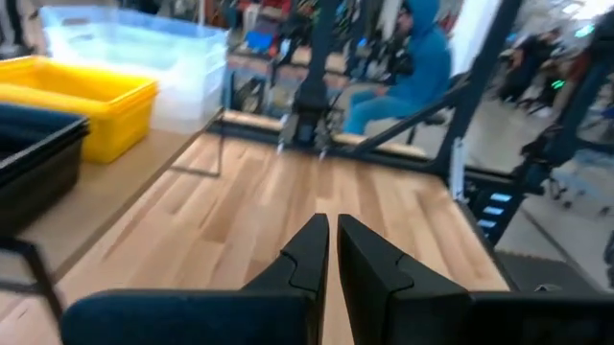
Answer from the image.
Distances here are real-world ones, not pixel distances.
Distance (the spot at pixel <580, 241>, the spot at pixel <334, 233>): 272 centimeters.
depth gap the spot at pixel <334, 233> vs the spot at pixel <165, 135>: 11 centimeters.
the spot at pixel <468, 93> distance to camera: 72 centimeters.
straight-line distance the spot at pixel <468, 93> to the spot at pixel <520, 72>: 405 centimeters.
